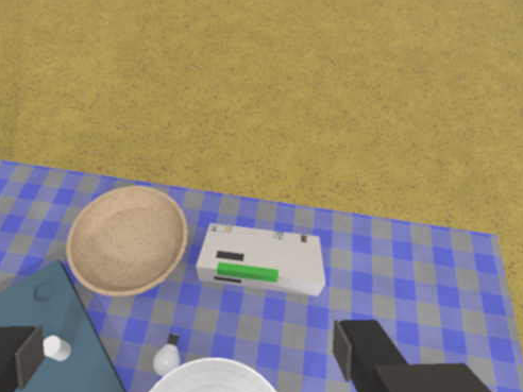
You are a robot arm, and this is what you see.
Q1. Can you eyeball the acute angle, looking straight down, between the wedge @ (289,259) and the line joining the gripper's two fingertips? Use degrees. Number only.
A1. 9

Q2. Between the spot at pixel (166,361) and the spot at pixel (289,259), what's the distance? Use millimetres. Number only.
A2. 170

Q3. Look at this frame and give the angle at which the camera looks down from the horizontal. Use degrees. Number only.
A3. 59

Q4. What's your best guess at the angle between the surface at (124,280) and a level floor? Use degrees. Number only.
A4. 2

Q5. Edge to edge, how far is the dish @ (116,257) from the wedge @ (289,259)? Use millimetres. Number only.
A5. 19

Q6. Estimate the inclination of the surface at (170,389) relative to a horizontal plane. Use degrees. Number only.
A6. 68

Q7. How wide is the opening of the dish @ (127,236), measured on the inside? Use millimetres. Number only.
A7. 132

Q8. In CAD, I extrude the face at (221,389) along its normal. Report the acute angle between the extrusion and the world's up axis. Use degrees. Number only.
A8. 52

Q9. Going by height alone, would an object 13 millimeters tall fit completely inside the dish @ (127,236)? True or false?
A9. True

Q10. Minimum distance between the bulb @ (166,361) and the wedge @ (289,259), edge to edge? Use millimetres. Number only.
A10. 67

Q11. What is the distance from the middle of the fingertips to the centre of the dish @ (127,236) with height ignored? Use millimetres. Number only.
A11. 205

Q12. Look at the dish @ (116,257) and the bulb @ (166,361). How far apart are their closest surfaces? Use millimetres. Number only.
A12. 51

